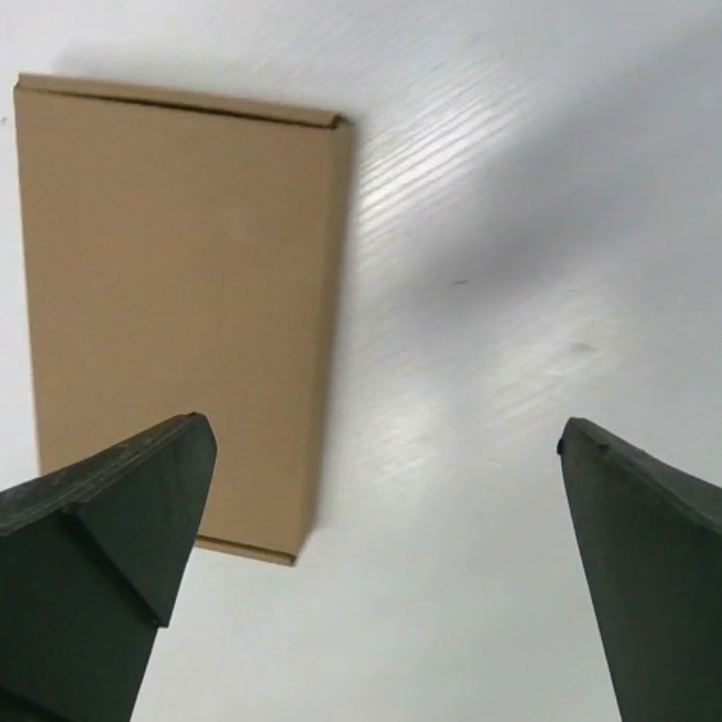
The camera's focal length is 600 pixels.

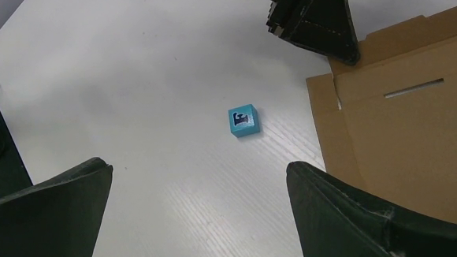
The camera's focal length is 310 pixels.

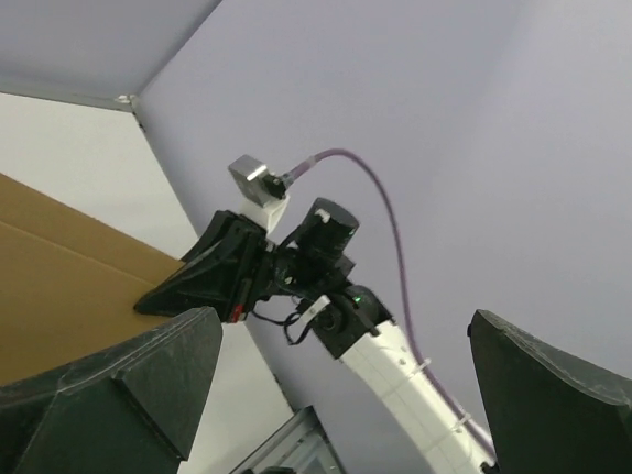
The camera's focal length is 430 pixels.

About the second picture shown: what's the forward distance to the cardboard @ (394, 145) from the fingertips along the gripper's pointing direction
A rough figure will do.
Approx. 9 cm
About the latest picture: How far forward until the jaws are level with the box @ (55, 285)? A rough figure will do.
Approx. 11 cm
